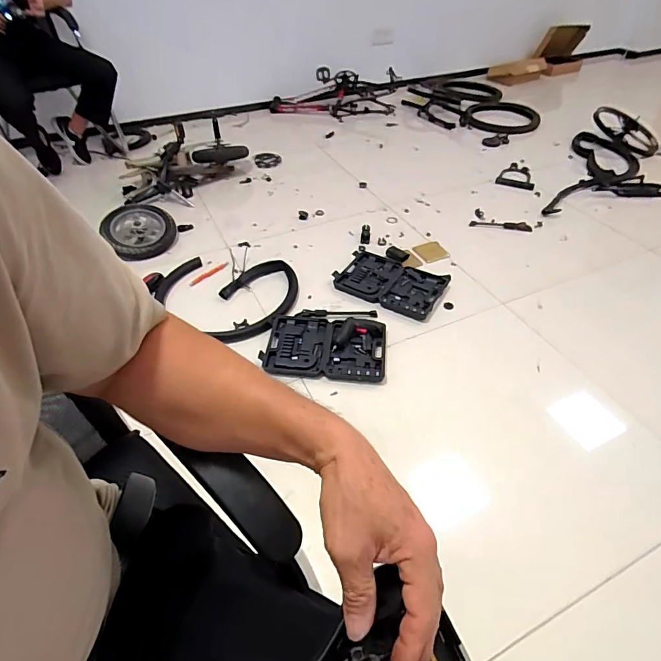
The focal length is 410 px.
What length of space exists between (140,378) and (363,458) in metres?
0.193

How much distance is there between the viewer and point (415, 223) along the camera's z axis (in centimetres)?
189.5

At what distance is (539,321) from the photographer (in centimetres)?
141.9

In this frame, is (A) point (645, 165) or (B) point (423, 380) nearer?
(B) point (423, 380)

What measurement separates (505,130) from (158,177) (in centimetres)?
194.4

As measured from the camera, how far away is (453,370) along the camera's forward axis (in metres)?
1.287

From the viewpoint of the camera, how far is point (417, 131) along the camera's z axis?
2.624 metres

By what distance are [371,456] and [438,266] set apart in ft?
4.708

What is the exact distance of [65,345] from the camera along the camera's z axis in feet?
0.848

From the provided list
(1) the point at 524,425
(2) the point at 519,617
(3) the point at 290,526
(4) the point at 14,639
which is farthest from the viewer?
(1) the point at 524,425

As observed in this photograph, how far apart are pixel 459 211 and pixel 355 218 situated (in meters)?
0.480

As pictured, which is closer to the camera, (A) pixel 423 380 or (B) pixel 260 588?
(B) pixel 260 588

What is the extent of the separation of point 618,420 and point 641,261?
0.856 metres

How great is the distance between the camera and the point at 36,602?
0.241 meters

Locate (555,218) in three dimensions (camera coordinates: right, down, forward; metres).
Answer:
(0.990, -0.491, 1.841)

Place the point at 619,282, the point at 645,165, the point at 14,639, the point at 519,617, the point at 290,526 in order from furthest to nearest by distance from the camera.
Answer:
the point at 645,165
the point at 619,282
the point at 519,617
the point at 290,526
the point at 14,639

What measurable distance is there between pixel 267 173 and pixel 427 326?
53.16 inches

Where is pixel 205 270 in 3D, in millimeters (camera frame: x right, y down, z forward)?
(-505, -240, 1657)

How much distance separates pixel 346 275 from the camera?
1576 millimetres

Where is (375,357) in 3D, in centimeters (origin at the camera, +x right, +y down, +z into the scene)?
(14.0, 8.7, 127.7)

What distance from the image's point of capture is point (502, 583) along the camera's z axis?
2.881 ft

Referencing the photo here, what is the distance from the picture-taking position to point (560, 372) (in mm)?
1237

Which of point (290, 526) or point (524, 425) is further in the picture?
point (524, 425)
